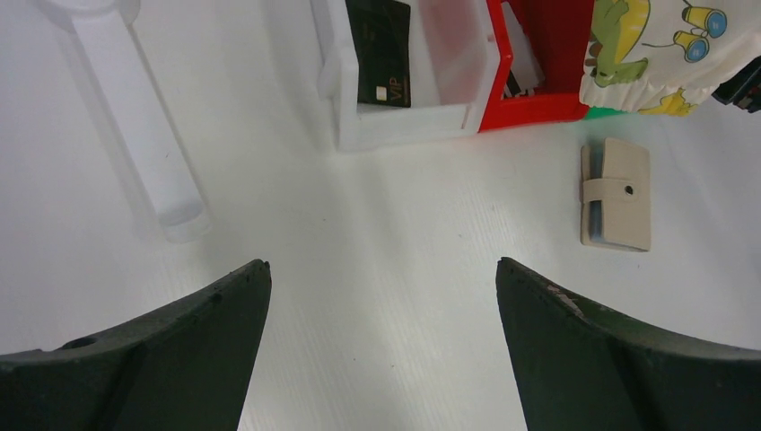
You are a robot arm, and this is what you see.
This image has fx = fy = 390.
> Could you tell me how long the card holder at [614, 161] is in the real world in inches? Number only.
4.3
> How far from the card holder at [614, 161] is the white bin at [452, 44] in inches? Number only.
7.8
